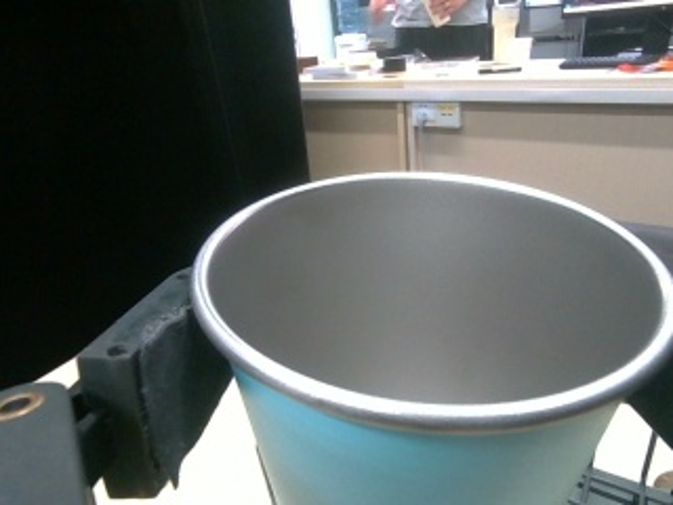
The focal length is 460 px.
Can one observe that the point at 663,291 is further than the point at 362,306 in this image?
No

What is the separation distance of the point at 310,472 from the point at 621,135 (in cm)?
142.9

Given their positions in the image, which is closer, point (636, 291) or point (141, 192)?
point (636, 291)

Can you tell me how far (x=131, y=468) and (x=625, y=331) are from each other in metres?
0.087

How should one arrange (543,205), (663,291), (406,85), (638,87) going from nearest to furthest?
(663,291) < (543,205) < (638,87) < (406,85)

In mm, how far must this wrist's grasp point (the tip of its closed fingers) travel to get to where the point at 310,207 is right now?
33

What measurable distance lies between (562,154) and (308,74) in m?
0.986

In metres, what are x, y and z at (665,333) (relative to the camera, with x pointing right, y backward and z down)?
(0.048, -0.062, 0.012)

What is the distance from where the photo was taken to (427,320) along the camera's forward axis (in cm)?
14.8

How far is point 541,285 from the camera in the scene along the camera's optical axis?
4.47 inches

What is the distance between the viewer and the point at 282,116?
1329mm

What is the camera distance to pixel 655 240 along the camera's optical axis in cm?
179.3

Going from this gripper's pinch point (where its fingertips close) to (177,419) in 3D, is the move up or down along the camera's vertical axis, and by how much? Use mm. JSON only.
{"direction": "down", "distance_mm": 21}

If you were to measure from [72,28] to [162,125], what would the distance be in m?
0.304

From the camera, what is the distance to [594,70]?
1.300 m

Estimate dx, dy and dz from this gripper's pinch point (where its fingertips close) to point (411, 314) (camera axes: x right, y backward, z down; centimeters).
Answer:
(0.6, -3.8, 1.4)

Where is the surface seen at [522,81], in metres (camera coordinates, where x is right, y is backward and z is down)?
(0.543, -1.285, -0.500)

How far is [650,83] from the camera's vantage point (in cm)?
110.9

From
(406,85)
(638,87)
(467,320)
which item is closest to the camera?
(467,320)

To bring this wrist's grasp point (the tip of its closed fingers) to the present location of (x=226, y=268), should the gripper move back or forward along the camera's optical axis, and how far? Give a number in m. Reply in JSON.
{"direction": "back", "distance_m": 0.021}

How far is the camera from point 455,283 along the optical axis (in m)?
0.140

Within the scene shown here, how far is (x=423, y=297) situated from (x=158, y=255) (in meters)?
1.297

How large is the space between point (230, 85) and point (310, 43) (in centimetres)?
286.4

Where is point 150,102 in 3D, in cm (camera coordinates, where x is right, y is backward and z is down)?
(-48.0, -123.0, -39.2)

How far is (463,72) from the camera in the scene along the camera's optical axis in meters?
1.486

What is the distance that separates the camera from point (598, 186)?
1292mm

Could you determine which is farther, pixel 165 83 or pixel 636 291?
pixel 165 83
